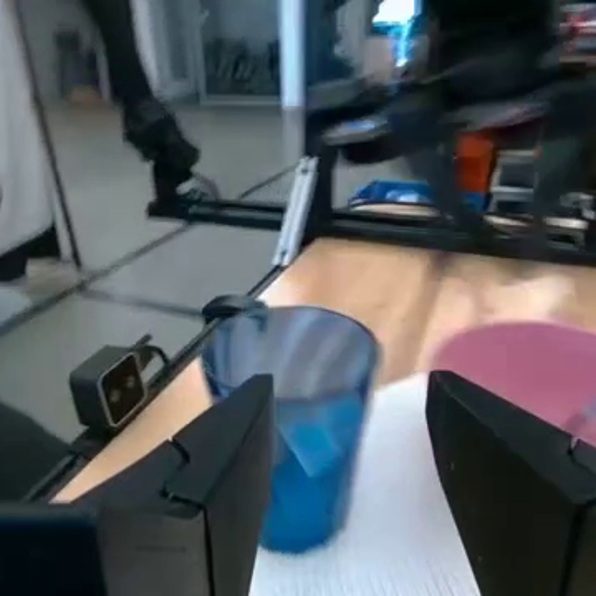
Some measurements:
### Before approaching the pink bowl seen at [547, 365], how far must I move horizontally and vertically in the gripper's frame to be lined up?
right: 0.160 m, down: 0.113 m

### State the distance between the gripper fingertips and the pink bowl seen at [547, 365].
0.303 m

